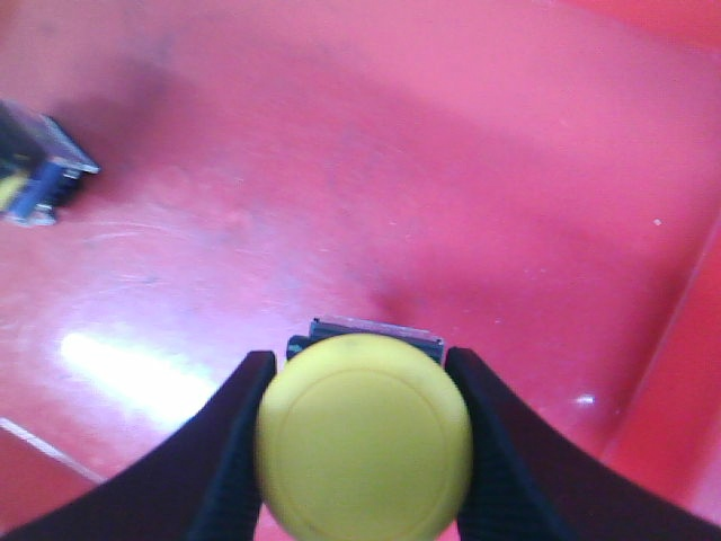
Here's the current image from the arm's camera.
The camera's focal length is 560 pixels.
Distance of the point at [553, 50] from the lens?
Answer: ~0.198 m
Distance of the point at [78, 60] from the lens?
Answer: ~0.230 m
Distance of the point at [132, 522] from the lens?
Answer: ~0.063 m
Distance of the point at [132, 213] from the lens?
Answer: ~0.217 m
Distance of the point at [175, 197] from the lens?
Answer: ~0.215 m
Distance of the point at [518, 315] from the lens?
Answer: ~0.195 m
